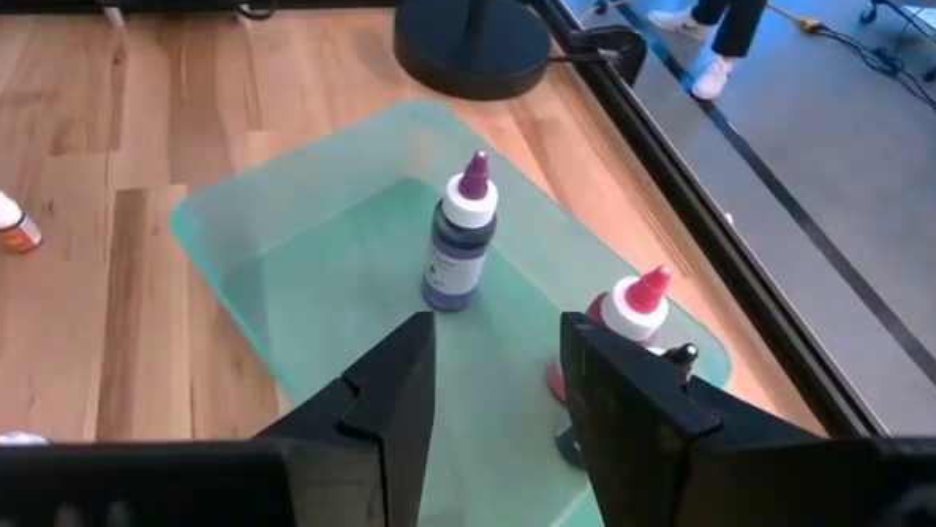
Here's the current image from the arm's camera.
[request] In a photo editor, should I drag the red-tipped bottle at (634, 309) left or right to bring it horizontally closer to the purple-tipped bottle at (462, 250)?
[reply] left
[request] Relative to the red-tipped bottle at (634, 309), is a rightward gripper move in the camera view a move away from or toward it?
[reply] toward
